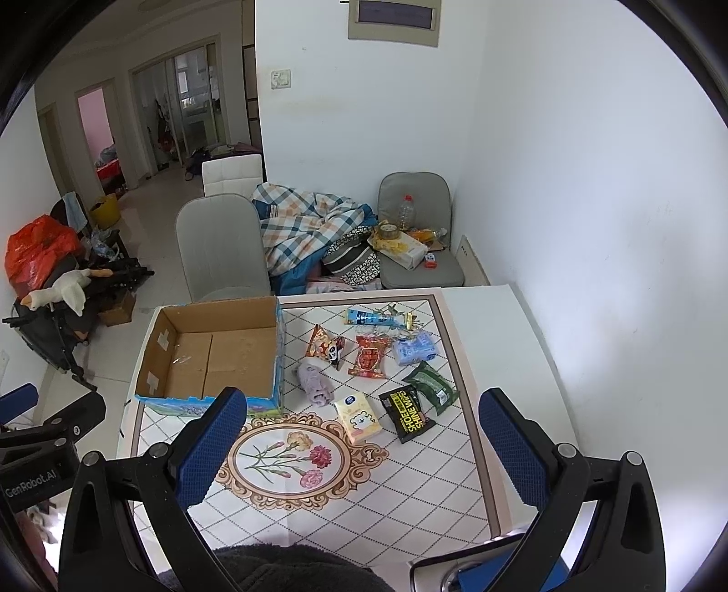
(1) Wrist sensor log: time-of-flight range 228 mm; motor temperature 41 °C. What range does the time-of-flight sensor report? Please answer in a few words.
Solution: 228 mm
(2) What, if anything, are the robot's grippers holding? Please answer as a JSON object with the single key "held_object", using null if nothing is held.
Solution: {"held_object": null}
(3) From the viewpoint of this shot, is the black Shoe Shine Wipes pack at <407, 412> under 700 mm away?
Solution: yes
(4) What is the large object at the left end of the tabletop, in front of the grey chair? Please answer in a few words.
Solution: An open cardboard box
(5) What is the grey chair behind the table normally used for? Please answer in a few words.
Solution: Sitting on
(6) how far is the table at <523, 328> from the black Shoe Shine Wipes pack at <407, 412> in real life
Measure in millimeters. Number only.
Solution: 460
